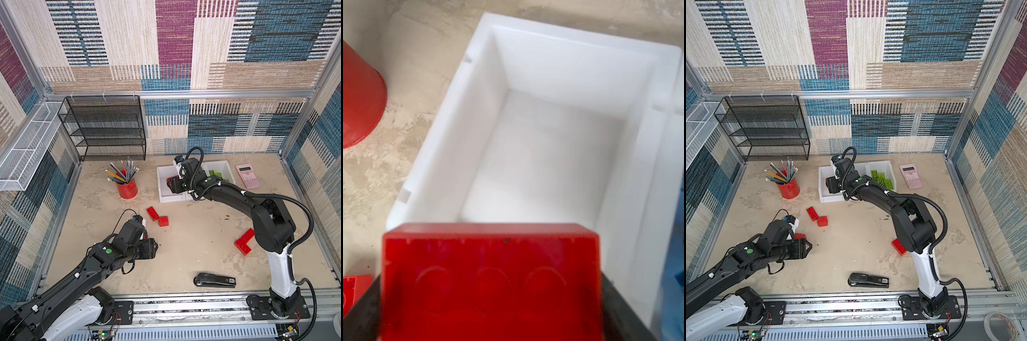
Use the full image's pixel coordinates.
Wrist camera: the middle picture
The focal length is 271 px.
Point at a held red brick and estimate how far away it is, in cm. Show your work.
Location: (491, 291)
Endpoints: (380, 291), (601, 292)
Apparent size = sqrt((601 - 380)^2 + (292 - 291)^2) = 221 px
Physical size: about 5.5 cm
Distance from the camera = focal length * physical size / apparent size = 271 * 5.5 / 221 = 6.7 cm
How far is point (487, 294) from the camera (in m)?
0.067
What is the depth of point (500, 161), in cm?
22.6
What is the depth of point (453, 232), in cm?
7.0
